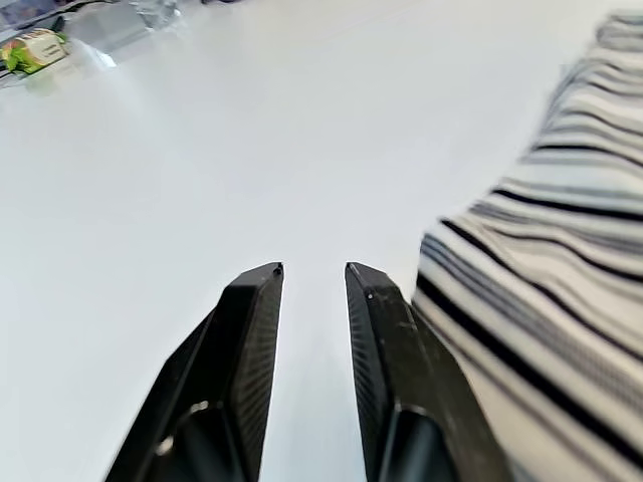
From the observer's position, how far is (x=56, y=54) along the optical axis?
0.55m

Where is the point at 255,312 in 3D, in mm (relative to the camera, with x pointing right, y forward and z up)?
(-15, 68, -12)

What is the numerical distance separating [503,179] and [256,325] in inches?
6.19

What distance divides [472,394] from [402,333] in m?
0.02

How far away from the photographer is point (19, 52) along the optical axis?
505 mm

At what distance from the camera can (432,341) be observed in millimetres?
61

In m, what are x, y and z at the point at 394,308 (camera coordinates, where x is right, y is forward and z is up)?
(0.016, 0.067, -0.011)

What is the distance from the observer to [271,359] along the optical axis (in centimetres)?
7.8

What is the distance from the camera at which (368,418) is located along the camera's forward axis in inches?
2.49

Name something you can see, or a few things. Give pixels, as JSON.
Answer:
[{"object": "striped cloth", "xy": [543, 282]}]

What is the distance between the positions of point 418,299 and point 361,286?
0.186 feet

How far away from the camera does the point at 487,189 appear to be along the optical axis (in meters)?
0.16

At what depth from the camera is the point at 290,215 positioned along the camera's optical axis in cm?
18.7

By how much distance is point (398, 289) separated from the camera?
0.07 meters
